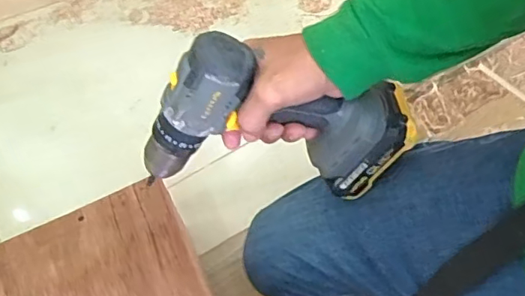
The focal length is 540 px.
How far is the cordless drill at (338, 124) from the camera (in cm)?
50.7
